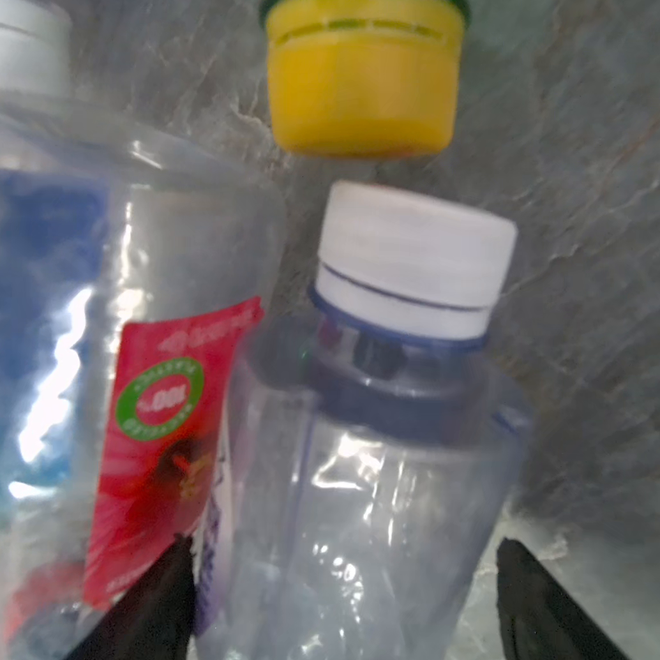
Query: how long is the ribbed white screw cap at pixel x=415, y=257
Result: 30 mm
